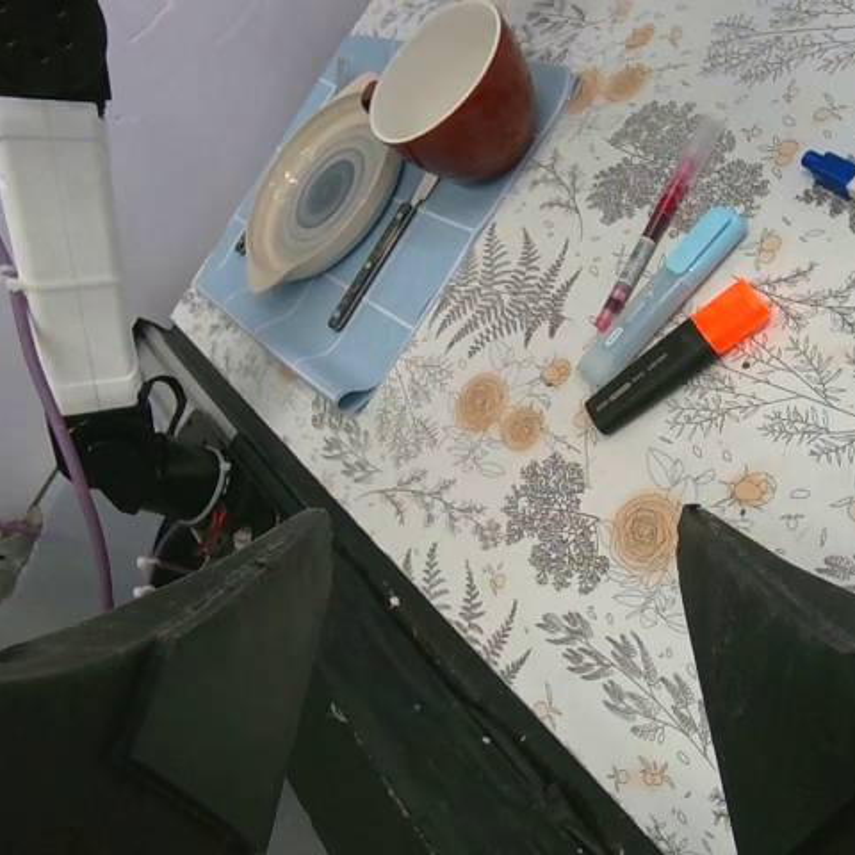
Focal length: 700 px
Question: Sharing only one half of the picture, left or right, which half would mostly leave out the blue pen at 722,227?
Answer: left

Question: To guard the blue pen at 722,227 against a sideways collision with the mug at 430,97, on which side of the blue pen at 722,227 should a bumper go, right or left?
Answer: left

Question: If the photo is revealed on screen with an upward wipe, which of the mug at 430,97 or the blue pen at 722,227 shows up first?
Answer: the blue pen

